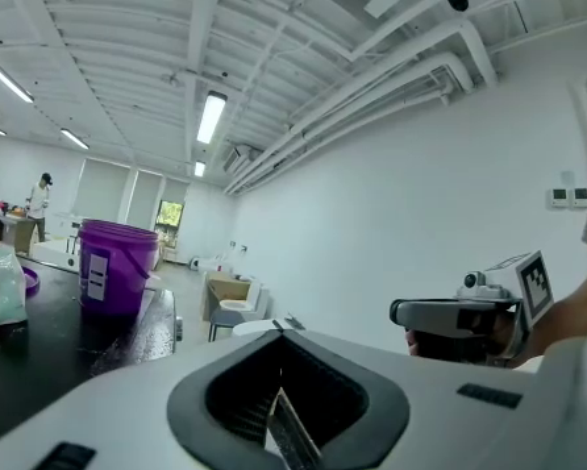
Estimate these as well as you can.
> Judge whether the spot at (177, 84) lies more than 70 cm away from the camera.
Yep
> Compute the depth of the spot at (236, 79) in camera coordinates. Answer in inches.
66.5 in
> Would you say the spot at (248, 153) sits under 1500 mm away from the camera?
Nope
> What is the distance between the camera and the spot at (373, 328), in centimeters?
129.8 cm
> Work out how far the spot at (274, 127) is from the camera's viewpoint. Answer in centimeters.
252.8 cm
